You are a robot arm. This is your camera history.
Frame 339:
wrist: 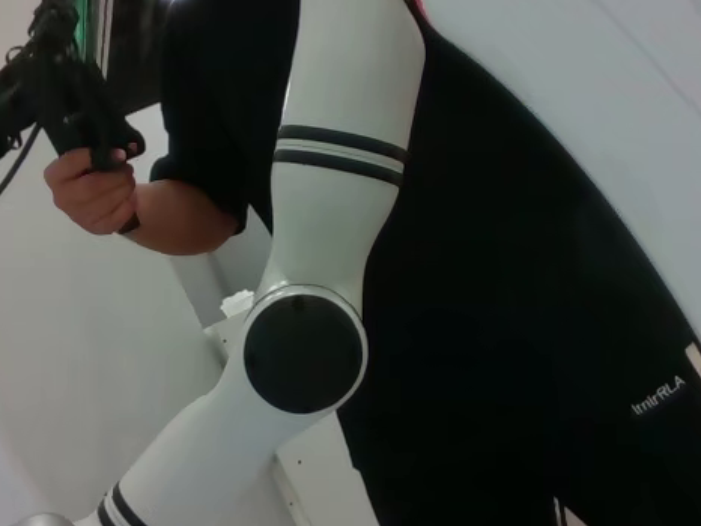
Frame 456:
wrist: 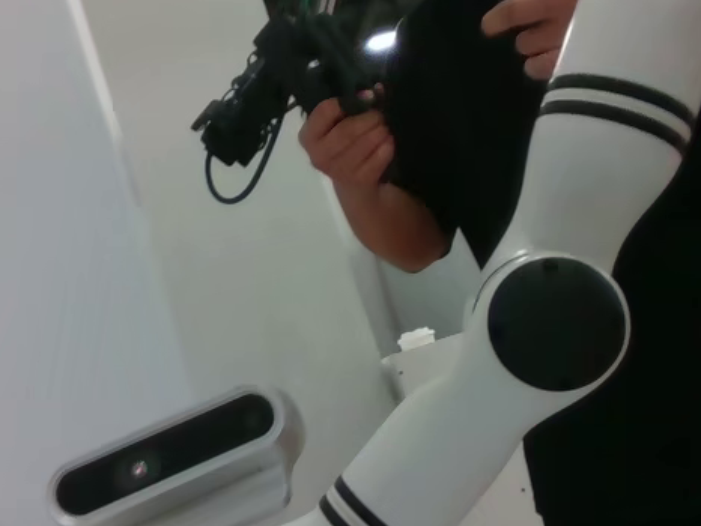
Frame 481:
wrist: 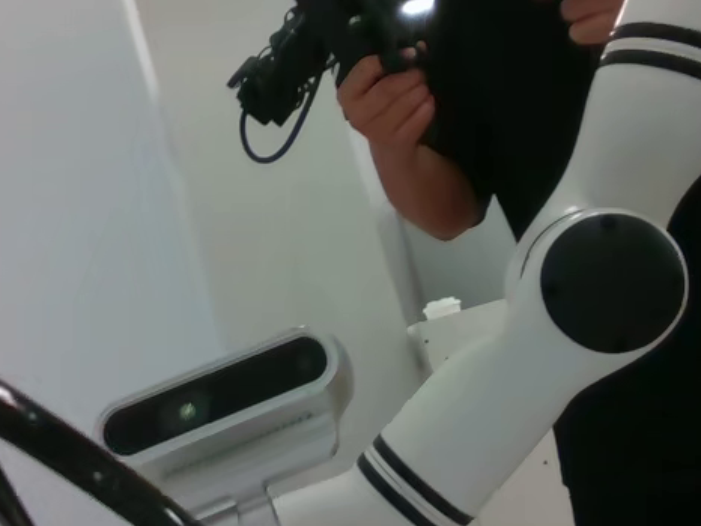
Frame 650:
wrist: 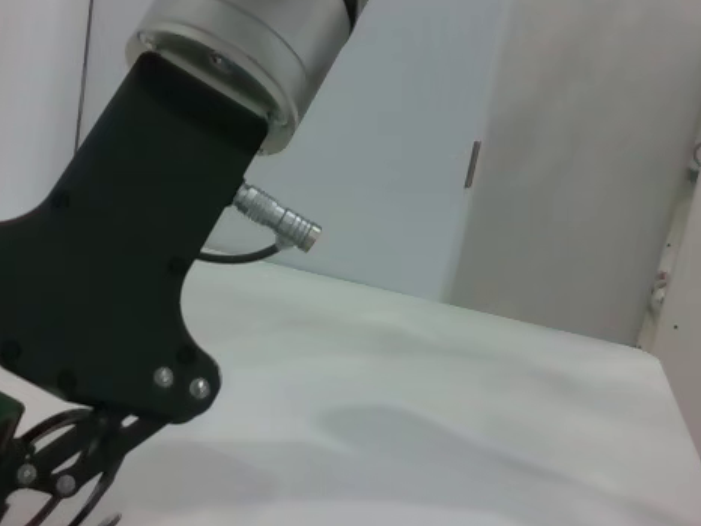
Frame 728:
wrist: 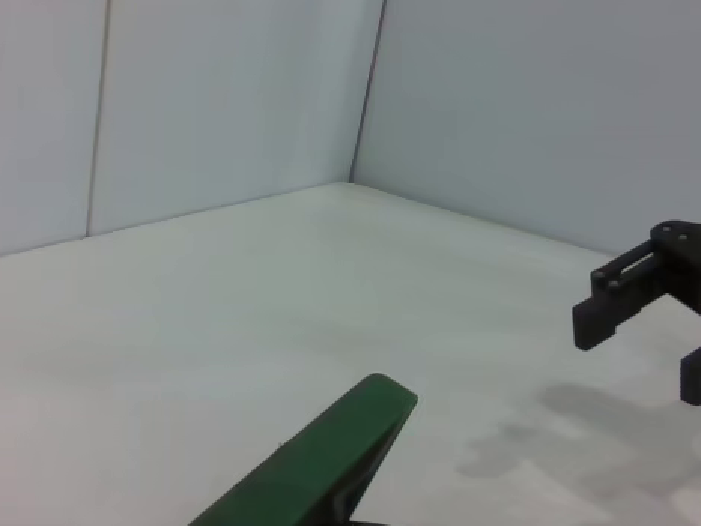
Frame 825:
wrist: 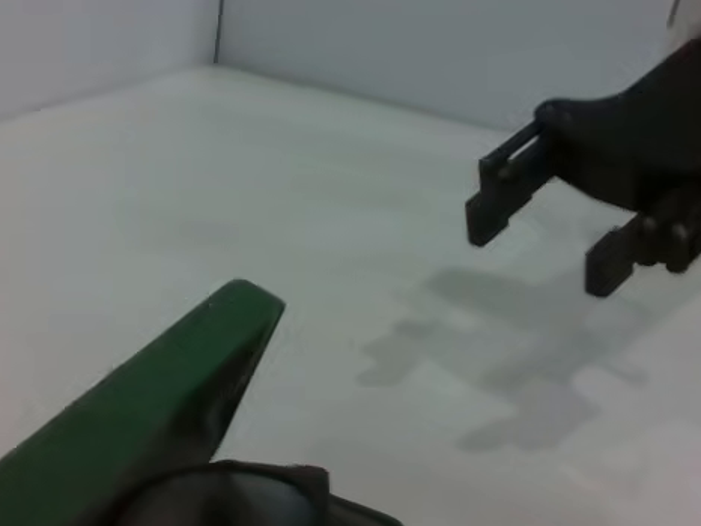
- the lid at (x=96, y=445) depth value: 176 millimeters
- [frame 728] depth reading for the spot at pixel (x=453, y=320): 580 millimeters
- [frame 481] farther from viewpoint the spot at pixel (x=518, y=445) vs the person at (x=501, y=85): the person at (x=501, y=85)
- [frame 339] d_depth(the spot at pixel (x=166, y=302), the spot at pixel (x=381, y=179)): 1462 millimeters
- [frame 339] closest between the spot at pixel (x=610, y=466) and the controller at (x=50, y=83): the controller at (x=50, y=83)
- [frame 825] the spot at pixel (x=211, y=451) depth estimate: 272 millimeters
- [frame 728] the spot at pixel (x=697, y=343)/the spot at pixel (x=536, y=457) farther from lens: the spot at pixel (x=697, y=343)
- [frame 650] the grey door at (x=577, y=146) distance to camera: 1914 millimeters
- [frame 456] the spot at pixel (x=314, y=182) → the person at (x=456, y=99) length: 973 millimeters
